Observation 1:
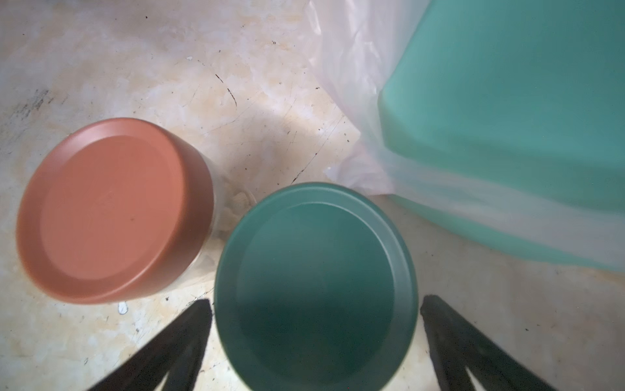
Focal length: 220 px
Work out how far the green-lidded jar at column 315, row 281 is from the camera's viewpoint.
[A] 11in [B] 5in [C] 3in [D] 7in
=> [C]
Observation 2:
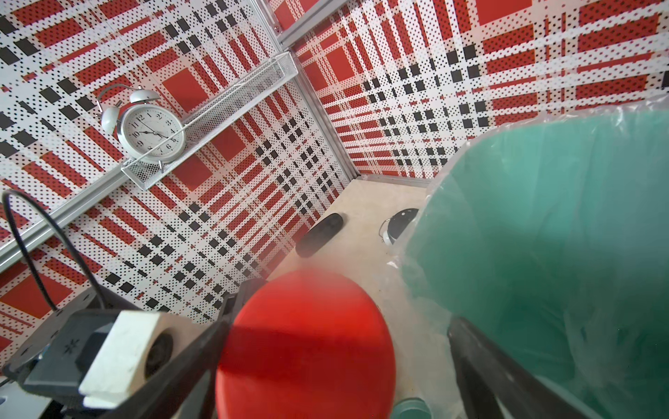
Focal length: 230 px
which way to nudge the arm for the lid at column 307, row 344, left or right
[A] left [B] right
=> [A]
